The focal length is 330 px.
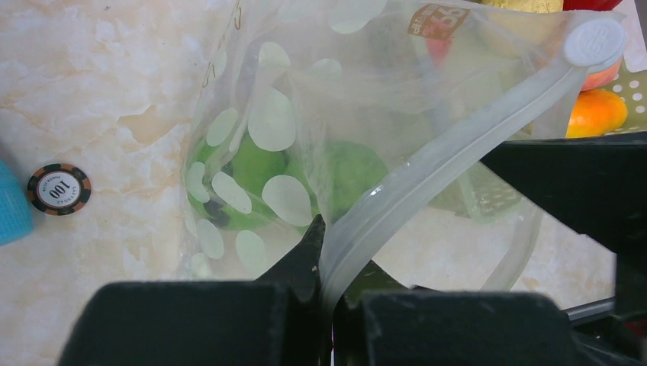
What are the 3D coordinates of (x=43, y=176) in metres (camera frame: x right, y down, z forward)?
(-0.216, -0.005, 0.247)

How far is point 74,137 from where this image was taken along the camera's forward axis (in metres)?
0.255

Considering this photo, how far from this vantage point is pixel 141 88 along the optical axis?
0.881 feet

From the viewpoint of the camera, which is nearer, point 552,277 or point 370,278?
point 370,278

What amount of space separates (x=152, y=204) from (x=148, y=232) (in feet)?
0.075

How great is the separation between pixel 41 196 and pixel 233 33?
0.198 m

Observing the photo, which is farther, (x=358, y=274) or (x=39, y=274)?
(x=39, y=274)

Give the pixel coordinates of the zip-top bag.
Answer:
[268, 114]

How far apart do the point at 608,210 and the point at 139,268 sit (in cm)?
31.2

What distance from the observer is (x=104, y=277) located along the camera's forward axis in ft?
0.855

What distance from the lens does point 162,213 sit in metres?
0.274

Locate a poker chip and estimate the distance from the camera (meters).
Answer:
(59,190), 0.249 meters

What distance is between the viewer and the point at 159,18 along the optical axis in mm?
273

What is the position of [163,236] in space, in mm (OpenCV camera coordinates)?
(-138, 45, 274)

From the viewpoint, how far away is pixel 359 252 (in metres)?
0.094

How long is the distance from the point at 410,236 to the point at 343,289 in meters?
0.285

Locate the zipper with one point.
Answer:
(427, 163)

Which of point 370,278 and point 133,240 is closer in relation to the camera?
point 370,278

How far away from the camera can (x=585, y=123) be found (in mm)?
347

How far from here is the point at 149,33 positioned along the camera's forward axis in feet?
0.887

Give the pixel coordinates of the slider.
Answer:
(596, 42)
